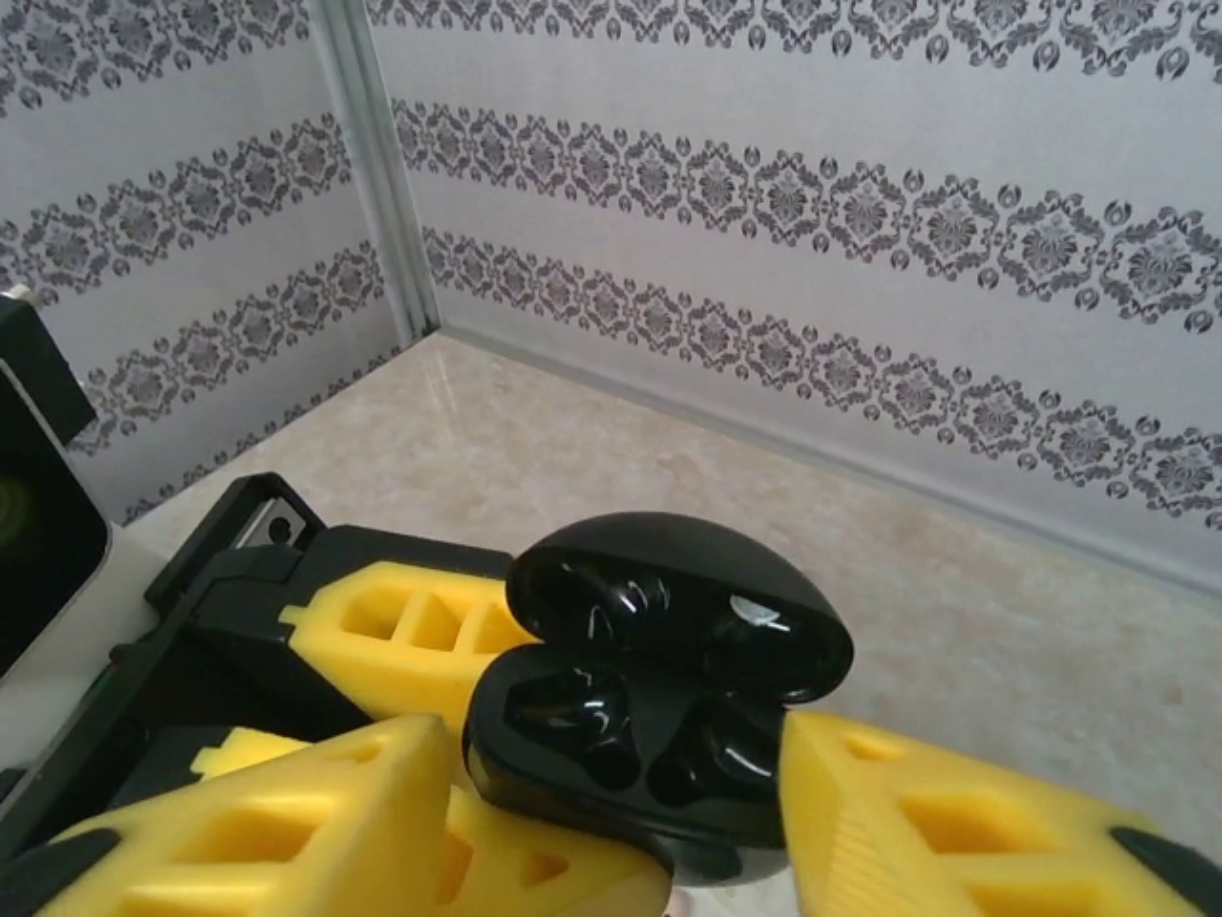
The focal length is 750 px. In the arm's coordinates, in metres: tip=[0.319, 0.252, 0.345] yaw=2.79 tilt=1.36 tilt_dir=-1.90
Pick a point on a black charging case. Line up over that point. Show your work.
Black charging case: pixel (650, 736)
Going straight down, the gripper lands at: (618, 761)
Offset right in the image ≈ 0.004 m
Offset up in the image ≈ 0.003 m
Image right, in the arm's axes = (cos(yaw), sin(yaw)) = (cos(2.79), sin(2.79)) = (-0.939, 0.344)
Image up, in the arm's axes = (-sin(yaw), cos(yaw)) = (-0.344, -0.939)
Move = offset right × image right + offset up × image up = 0.004 × (-0.939, 0.344) + 0.003 × (-0.344, -0.939) = (-0.005, -0.001) m
Target = tip + move = (0.319, 0.252) + (-0.005, -0.001) = (0.314, 0.251) m
Length of the move = √((-0.005)² + (-0.001)²) = 0.005 m
Lined up already (within 0.02 m)? 0.005 < 0.02, so yes
